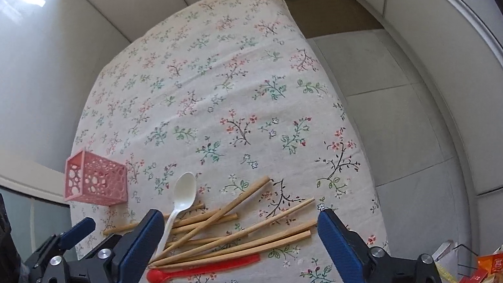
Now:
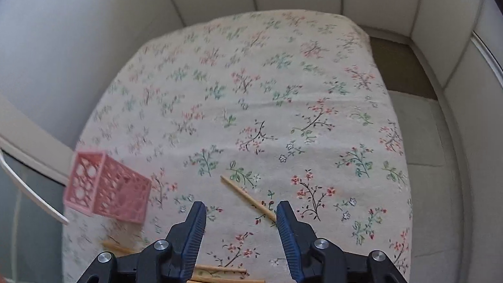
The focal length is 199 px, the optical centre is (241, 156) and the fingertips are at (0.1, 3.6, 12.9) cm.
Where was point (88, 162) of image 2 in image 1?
[76, 166]
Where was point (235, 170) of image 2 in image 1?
[179, 131]
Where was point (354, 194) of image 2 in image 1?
[275, 114]
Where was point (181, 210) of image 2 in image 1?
[149, 177]
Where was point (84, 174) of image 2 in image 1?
[75, 176]
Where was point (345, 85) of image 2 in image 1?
[254, 38]
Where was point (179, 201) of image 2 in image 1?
[147, 171]
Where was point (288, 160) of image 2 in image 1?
[214, 109]
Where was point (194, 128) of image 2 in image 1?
[148, 116]
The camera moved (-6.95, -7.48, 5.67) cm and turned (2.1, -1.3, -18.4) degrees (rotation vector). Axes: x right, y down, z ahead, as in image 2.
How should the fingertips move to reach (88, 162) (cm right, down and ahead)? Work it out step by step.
In image 1: (76, 166)
Lens distortion: too large to triangulate
Depth ~ 21.5 cm
Right of the camera ~ -21.3 cm
Down from the camera ~ 0.8 cm
Offset = (right, down, depth) - fingertips = (-21.3, 0.8, 21.5) - (0.1, 3.6, 12.9) = (-21.4, -2.8, 8.6) cm
Between the fingers? no
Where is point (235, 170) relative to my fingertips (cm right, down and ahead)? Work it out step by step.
In image 1: (179, 131)
Lens distortion: small
Without the rotation = (179, 131) rotated by (-2.1, 1.3, 18.4) degrees = (194, 121)
Shift in y = 121 - 170 = -49 px
Pixels from centre = 121 - 156 = -35 px
Depth = (focal length * move down - pixels from centre * move ahead) / shift = (199 * (-7.48) - (-35) * 5.67) / (-49) = (-1488.52 - (-198.45)) / (-49) = -1290.07 / (-49) = 26.3 cm
Right of the camera = (x - centre x) * depth / focal length = (235 - 241) * 26.3 / 199 = -0.8 cm
Down from the camera = (y - centre y) * depth / focal length = (170 - 156) * 26.3 / 199 = 1.9 cm
Offset = (right, down, depth) - fingertips = (-0.8, 1.9, 26.3) - (0.1, 3.6, 12.9) = (-0.9, -1.7, 13.4) cm
Between the fingers? no
